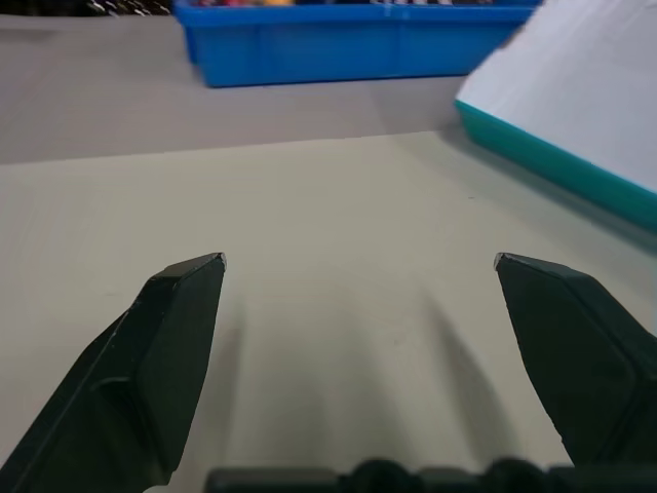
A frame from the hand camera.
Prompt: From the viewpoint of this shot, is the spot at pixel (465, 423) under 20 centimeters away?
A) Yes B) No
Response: A

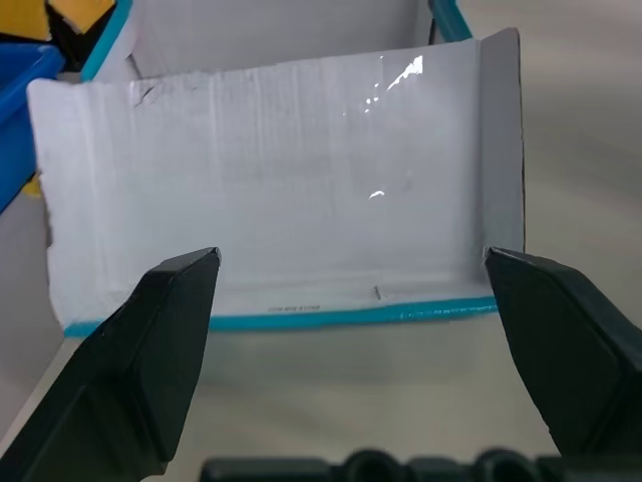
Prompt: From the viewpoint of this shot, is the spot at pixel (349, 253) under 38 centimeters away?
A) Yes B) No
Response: A

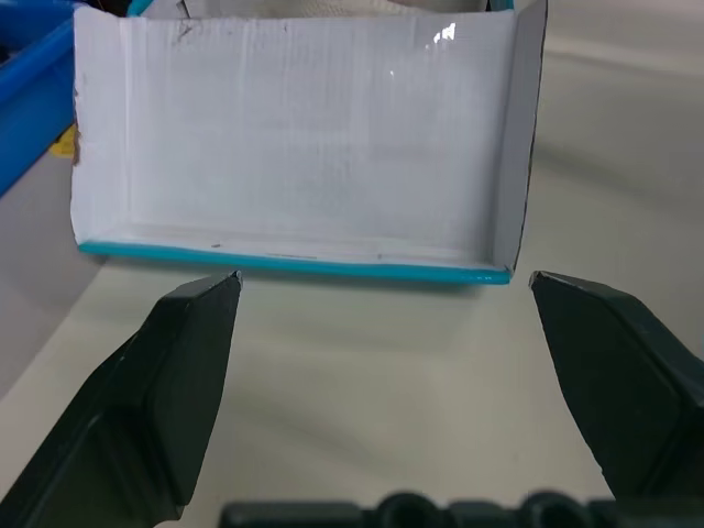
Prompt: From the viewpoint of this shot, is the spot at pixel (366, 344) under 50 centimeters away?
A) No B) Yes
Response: B

